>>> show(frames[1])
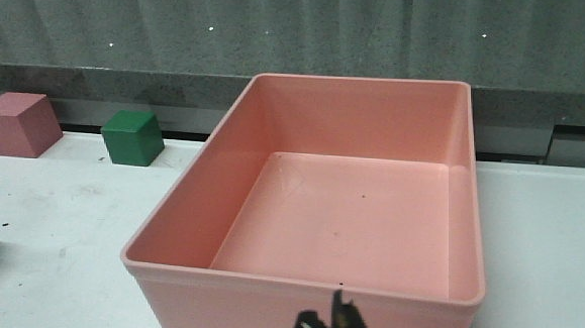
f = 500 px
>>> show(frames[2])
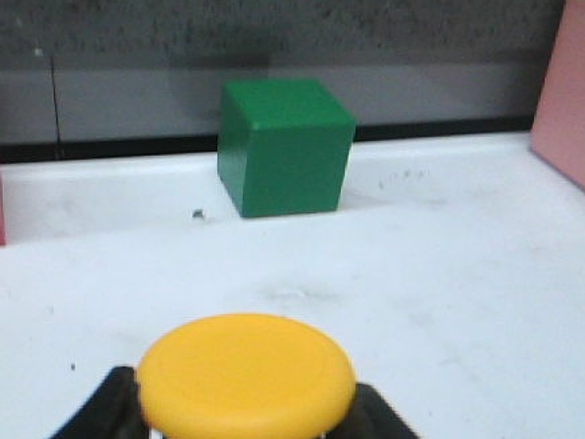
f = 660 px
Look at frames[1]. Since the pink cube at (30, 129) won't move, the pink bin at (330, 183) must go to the left in the image to meet it.
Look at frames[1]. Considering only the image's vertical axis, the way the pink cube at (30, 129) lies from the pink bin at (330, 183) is up.
